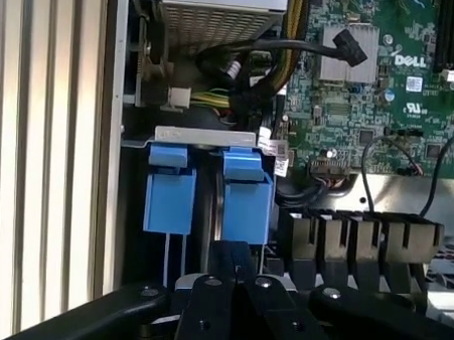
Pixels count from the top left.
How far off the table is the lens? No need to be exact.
33 cm.
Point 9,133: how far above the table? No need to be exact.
0 cm.
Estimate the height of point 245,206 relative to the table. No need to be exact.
16 cm.
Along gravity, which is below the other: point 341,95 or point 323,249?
Point 341,95.
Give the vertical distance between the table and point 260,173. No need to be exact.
16 cm.
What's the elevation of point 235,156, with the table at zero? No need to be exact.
16 cm.
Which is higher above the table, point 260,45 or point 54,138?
Point 260,45.
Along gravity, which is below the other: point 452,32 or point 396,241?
Point 452,32.
